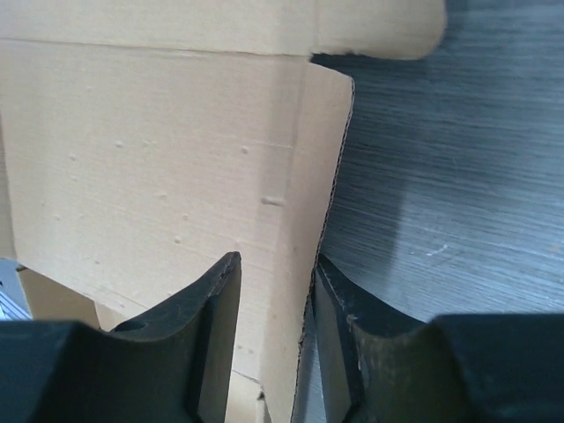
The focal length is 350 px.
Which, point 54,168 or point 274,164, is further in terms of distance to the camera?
point 54,168

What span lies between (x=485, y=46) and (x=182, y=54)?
0.483 ft

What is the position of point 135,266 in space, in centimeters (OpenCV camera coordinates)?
(-10.0, 3.6, 24.3)

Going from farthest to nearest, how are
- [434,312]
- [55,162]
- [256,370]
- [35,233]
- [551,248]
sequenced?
[35,233] > [55,162] > [256,370] > [434,312] > [551,248]

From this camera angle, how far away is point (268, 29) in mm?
165

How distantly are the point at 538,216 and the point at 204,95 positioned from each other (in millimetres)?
171

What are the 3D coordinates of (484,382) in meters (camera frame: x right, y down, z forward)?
(0.019, 0.015, 0.031)

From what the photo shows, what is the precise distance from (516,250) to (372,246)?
0.225 feet

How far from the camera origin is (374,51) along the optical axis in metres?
0.158

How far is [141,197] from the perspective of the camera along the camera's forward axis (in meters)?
0.226

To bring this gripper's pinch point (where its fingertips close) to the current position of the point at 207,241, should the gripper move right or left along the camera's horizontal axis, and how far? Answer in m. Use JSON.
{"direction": "left", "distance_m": 0.040}

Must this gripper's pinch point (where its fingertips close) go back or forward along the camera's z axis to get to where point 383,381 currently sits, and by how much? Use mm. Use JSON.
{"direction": "back", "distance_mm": 94}

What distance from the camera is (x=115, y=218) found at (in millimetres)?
241

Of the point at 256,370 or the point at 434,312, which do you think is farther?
the point at 256,370

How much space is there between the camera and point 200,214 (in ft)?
0.681

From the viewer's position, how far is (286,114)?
0.170 metres

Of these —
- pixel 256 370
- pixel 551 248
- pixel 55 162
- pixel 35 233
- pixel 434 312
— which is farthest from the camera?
pixel 35 233

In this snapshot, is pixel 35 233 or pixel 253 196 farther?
pixel 35 233

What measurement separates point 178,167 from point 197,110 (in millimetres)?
36

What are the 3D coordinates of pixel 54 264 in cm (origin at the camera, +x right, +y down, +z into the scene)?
(-18.7, 4.1, 28.8)

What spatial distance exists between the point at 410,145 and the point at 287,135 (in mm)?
59

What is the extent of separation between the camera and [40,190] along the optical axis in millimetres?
266

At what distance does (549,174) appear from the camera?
13.9 centimetres

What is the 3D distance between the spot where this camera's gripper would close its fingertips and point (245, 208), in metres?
0.051

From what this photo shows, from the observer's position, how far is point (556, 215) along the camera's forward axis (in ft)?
0.468

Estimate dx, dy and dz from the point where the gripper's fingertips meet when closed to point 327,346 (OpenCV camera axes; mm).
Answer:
(17, 20, -50)
